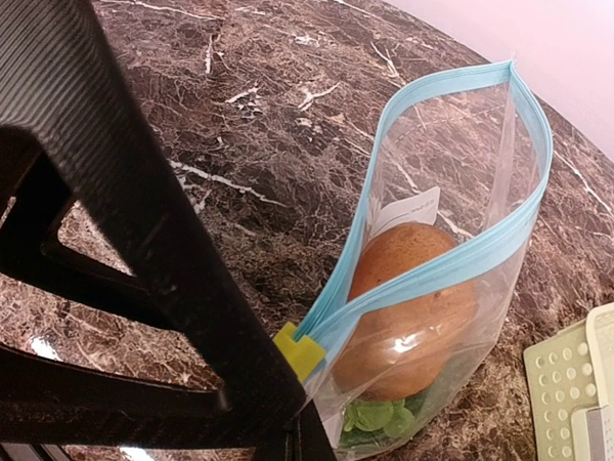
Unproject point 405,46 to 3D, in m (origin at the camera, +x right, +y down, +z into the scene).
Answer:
(0.142, -0.260, 0.439)

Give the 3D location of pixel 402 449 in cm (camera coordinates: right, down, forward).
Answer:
(6.5, 14.6, 19.8)

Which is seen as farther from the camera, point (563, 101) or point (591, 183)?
point (563, 101)

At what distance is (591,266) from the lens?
12.12 inches

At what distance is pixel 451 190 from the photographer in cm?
31.4

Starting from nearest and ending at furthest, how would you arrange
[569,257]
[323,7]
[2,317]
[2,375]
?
[2,375] < [2,317] < [569,257] < [323,7]

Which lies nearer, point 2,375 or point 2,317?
point 2,375

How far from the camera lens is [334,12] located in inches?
18.00

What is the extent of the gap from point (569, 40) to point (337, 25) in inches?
14.75

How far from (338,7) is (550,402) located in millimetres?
560

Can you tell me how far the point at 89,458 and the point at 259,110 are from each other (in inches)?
12.58

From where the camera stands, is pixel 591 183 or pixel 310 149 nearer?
pixel 310 149

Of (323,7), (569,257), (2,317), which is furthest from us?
(323,7)

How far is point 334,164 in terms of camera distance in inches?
11.94

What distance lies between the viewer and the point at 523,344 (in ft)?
0.817

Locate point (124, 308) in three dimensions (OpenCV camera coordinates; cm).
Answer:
(-5.0, 2.1, 8.5)

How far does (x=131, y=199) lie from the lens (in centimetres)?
3.8

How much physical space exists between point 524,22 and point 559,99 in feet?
0.470

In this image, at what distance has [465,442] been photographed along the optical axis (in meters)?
0.204

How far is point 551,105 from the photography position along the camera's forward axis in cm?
47.7

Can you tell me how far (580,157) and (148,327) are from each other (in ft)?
1.902

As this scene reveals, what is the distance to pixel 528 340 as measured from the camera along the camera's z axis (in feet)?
0.825

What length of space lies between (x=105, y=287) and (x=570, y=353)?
270 millimetres
